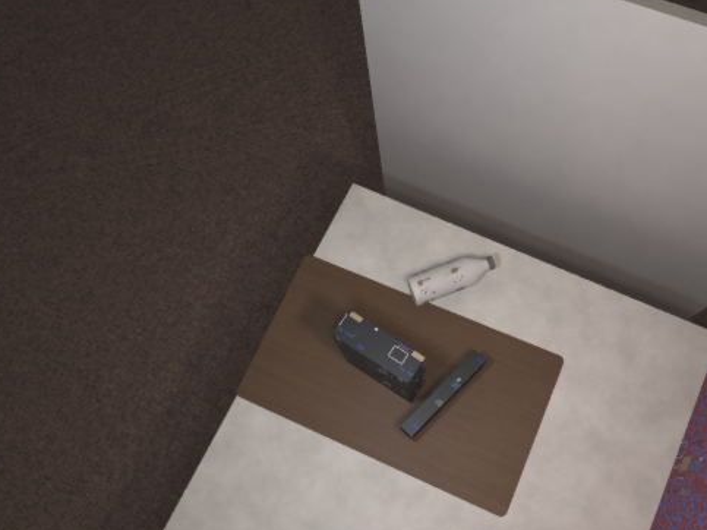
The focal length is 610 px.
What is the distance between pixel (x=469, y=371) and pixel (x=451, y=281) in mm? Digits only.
191
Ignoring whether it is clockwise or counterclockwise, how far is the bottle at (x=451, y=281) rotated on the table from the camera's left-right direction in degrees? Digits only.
19
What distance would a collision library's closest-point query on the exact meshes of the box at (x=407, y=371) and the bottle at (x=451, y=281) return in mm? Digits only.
121
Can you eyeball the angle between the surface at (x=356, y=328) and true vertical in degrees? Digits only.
90
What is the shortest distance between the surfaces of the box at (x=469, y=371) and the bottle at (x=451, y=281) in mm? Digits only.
136
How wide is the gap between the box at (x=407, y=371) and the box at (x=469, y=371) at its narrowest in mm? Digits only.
22
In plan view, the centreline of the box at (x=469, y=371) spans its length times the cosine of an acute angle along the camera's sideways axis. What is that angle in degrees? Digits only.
44
